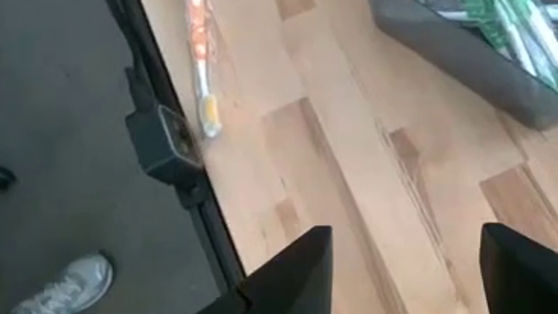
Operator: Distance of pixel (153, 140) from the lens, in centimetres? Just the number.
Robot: 35.3
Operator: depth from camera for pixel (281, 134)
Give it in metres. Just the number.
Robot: 0.394
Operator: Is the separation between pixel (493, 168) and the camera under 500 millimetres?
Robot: yep
